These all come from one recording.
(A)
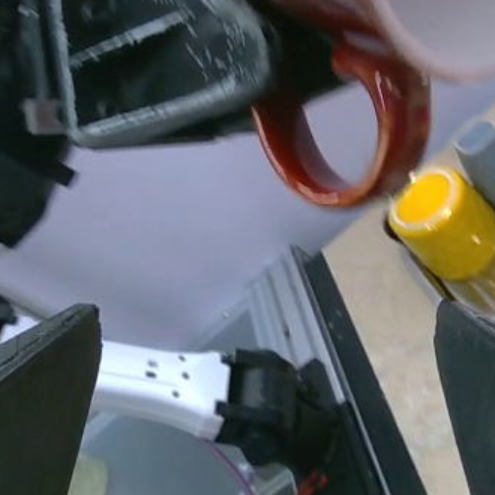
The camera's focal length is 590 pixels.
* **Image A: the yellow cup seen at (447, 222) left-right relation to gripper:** right
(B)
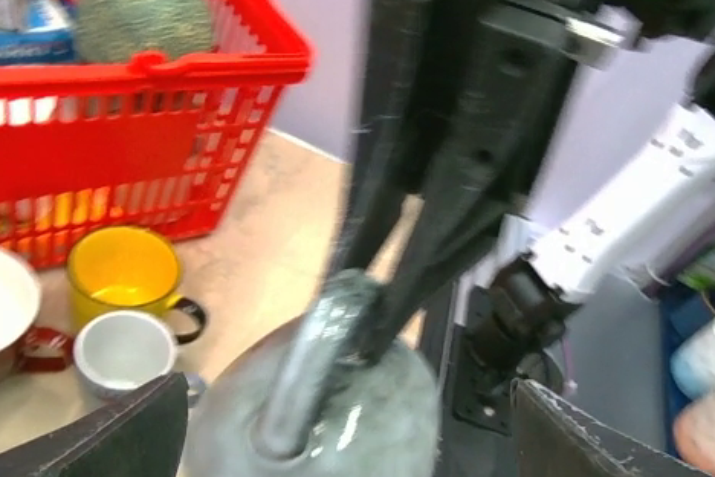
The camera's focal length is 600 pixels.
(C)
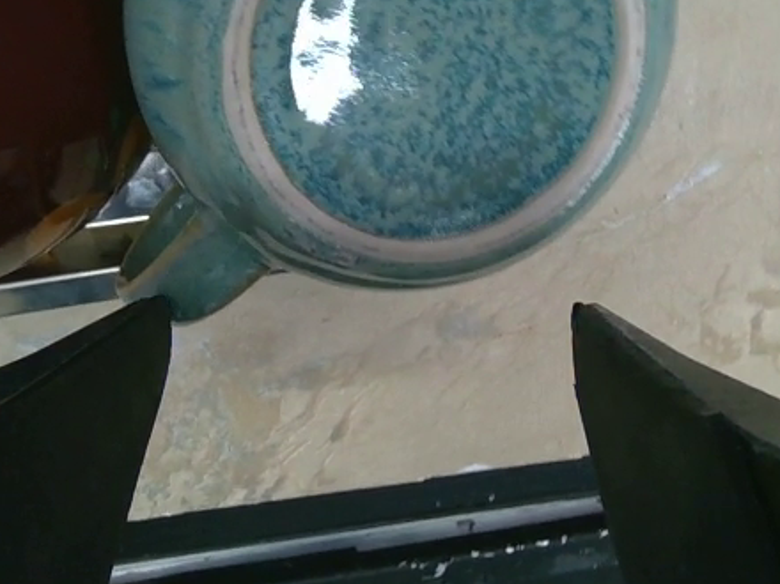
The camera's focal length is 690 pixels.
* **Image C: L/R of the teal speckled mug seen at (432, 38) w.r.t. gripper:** right
